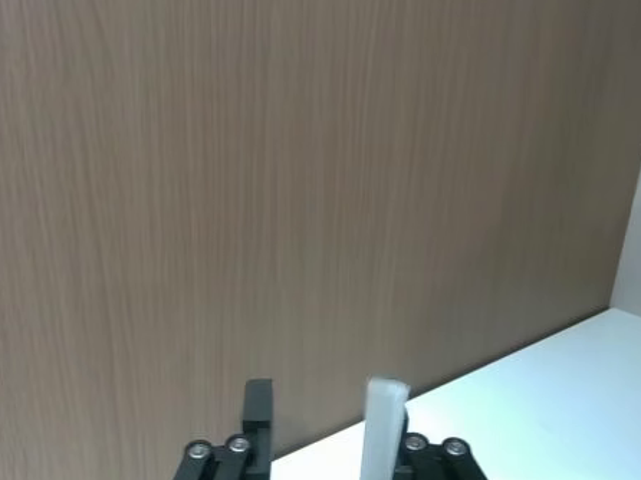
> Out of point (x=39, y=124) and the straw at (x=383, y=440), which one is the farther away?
The more distant is point (x=39, y=124).
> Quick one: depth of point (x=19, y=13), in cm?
26.4 centimetres from the camera.
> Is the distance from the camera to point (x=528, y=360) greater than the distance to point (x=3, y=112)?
yes
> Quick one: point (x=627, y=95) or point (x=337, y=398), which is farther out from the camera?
My answer is point (x=627, y=95).
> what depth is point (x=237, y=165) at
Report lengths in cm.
The depth is 35.7 centimetres.
